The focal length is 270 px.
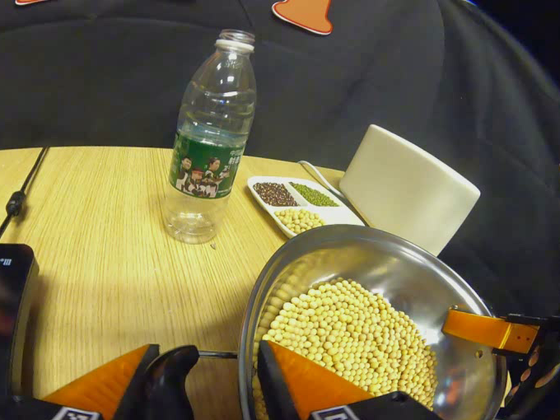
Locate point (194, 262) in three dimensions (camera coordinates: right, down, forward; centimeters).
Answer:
(-8.0, 5.7, 23.5)

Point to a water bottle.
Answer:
(212, 149)

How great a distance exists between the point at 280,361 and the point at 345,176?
41.9cm

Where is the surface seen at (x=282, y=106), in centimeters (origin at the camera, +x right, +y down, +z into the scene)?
(2.0, -26.2, 55.6)

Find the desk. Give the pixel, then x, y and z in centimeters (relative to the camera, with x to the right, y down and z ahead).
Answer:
(112, 247), at (-15.6, 3.9, 20.9)

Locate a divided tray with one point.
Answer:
(305,202)

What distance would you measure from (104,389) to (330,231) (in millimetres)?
201

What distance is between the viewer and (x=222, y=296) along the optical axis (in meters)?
0.212

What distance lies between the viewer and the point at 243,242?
28.9 centimetres

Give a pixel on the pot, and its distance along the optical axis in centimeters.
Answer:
(375, 313), 23.1 centimeters

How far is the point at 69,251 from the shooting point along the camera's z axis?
0.589 ft

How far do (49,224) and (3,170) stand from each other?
0.674 ft

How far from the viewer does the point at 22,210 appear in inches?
7.45

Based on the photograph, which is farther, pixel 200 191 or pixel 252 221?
pixel 252 221

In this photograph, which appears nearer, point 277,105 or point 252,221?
point 252,221

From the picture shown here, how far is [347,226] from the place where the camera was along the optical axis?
0.234 metres

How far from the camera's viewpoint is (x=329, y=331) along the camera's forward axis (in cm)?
19.6

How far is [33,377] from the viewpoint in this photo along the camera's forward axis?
0.076 metres

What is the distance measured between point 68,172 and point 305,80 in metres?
0.517

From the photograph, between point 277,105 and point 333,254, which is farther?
point 277,105

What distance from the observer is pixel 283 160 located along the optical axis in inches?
26.25
